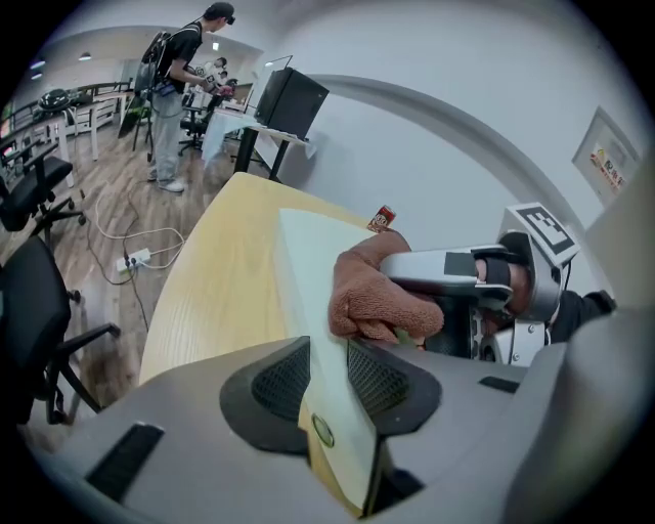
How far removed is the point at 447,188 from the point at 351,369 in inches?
42.88

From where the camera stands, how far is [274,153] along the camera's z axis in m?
2.057

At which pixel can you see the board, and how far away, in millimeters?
[308, 257], 157 millimeters

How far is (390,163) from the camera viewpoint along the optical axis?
0.962m

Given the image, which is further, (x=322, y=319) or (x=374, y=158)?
(x=374, y=158)

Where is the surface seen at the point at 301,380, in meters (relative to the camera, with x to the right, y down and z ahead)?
(-0.020, 0.089, 0.097)

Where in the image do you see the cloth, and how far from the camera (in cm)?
(368, 292), 10.4 cm

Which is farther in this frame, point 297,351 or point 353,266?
point 353,266

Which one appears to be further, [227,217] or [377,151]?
[377,151]

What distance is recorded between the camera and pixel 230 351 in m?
0.114

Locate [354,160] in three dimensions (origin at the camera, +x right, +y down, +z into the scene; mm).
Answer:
(220, -846, 1155)

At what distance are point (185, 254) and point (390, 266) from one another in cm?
22.5

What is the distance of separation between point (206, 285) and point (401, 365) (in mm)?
187

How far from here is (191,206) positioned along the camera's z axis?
1.058 metres

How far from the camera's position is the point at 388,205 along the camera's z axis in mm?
1036

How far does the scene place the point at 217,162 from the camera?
5.562ft

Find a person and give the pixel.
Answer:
(175, 73)

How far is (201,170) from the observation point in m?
1.413

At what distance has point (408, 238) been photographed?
0.973 meters

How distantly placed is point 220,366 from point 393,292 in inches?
4.42
